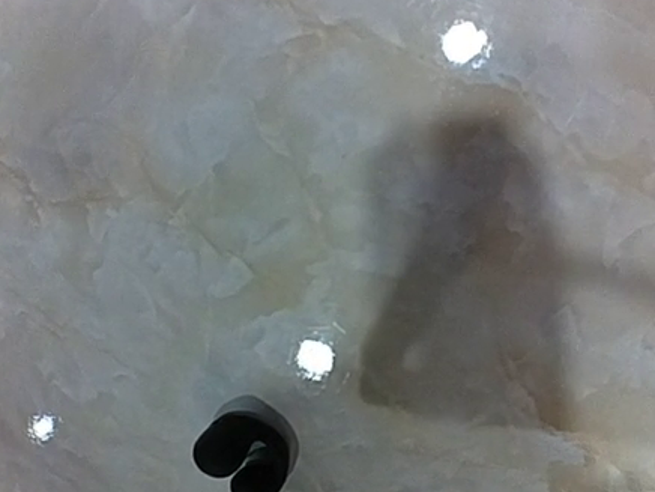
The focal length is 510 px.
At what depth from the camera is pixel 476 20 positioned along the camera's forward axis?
0.320ft

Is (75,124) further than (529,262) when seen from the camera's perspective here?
Yes

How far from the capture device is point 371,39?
104 millimetres

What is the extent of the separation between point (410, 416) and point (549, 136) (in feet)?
0.241

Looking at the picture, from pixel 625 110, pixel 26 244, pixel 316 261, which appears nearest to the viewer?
pixel 625 110

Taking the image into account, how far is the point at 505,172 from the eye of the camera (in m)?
0.103

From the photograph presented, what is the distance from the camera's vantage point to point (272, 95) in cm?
11.2

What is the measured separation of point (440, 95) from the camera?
10.3 cm

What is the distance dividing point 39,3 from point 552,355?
0.166 meters

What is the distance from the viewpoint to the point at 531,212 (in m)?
0.103

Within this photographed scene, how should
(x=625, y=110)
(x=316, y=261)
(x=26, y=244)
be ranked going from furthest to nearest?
(x=26, y=244) > (x=316, y=261) > (x=625, y=110)

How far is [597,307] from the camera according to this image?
0.103 metres

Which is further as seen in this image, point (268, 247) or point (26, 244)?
point (26, 244)

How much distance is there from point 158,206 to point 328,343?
55 mm

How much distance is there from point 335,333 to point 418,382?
2.3 centimetres

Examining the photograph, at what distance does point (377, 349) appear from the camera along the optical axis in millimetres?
119

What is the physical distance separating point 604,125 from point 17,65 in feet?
0.512

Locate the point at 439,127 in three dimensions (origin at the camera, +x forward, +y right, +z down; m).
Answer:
(0.105, 0.023, -0.025)

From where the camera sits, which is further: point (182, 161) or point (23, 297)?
point (23, 297)

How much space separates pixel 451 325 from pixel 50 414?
0.138 meters

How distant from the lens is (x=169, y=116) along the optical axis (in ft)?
0.390

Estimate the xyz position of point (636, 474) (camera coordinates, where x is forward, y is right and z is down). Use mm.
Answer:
(109, 82, 59)

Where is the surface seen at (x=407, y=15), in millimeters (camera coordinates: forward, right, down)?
(101, 17, -49)
